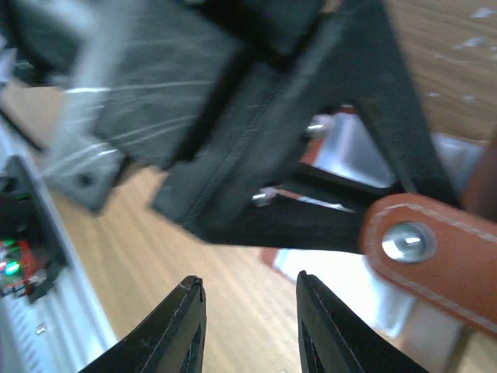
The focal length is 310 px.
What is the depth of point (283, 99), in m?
0.06
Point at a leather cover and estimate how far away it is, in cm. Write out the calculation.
Pixel: (454, 280)
Edges: (421, 298), (460, 210)
Apparent size = √((460 − 421)² + (298 − 210)²) = 96 px
Physical size ≈ 2.1 cm
Depth = focal length × physical size ÷ apparent size = 310 × 2.1 ÷ 96 = 6.8 cm
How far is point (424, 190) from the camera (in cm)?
7.8
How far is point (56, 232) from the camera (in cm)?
32.2
